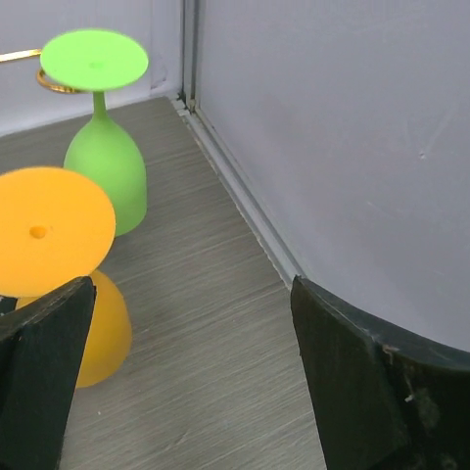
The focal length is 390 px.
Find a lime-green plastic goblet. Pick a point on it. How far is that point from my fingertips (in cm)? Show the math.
Where the fingertips would meet: at (190, 285), depth ≈ 14.9 cm
Lime-green plastic goblet: at (98, 61), depth ≈ 27.4 cm
Ahead = object depth − fingertip depth = 27.4 − 14.9 = 12.5 cm
Right of the fingertips ≈ -6.8 cm
Down from the fingertips ≈ -14.6 cm
Total distance = √(ahead² + right² + down²) = √(12.5² + (-6.8)² + (-14.6)²) = 20.4 cm
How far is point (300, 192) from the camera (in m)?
0.51
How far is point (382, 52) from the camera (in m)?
0.32
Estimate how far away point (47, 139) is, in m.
0.61
